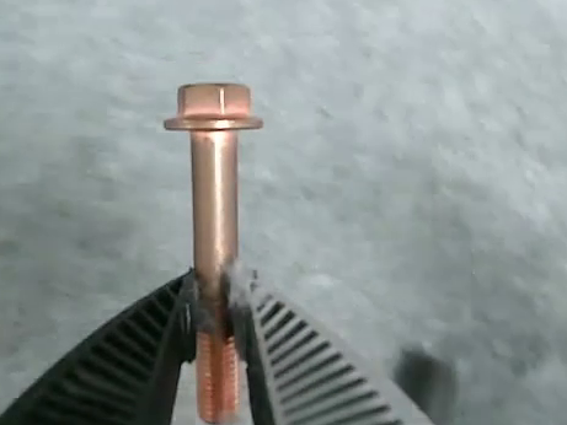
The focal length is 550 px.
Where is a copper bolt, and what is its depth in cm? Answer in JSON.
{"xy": [214, 191], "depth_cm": 12.3}
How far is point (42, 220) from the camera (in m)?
0.30
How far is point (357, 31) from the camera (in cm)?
35.0
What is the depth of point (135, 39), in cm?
36.1
